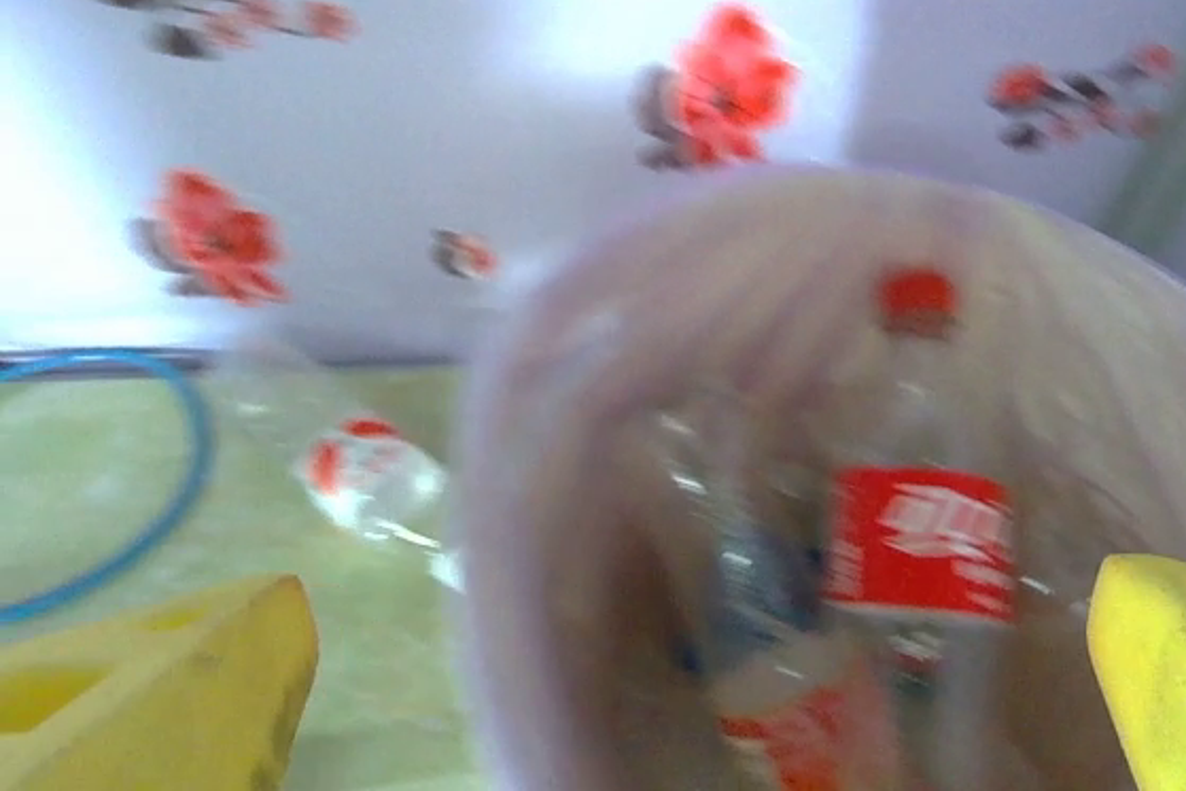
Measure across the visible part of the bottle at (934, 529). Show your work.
Actual span ≈ 6.1 cm
Edges: (830, 529), (1010, 529)
Span in the image = 1010 − 830 = 180 px
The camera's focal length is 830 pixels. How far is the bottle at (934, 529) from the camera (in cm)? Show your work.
Distance = focal length × actual span / span in the image = 830 × 6.1 / 180 = 28.1 cm
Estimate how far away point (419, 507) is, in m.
0.514
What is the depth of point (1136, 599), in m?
0.084
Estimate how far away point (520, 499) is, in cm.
26.0
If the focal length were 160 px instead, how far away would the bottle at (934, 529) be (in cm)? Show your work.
Distance = focal length × actual span / span in the image = 160 × 6.1 / 180 = 5.4 cm
